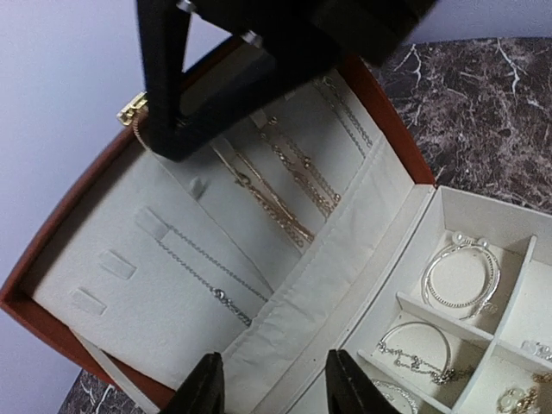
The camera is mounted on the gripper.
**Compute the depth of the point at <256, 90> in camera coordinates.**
8.6 centimetres

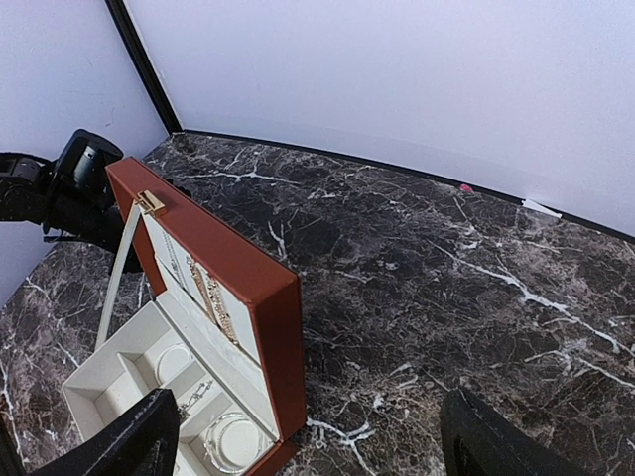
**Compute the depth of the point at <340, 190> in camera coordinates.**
51.0 centimetres

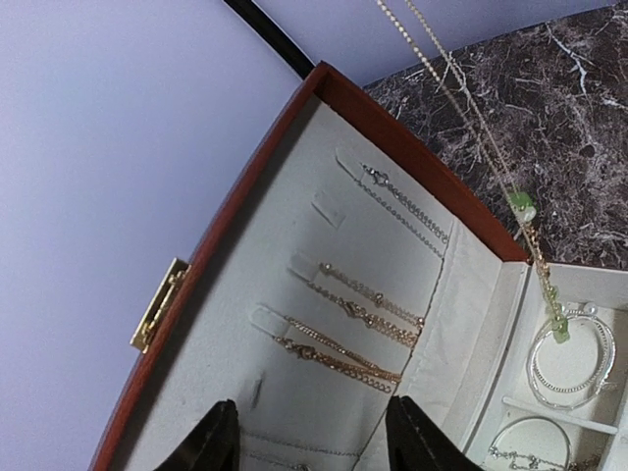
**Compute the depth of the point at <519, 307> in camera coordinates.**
17.2 centimetres

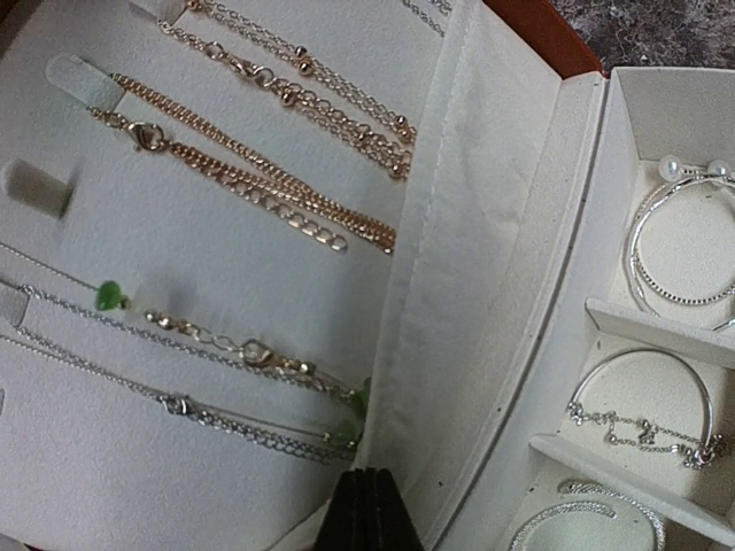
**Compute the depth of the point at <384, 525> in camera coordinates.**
6.7 centimetres

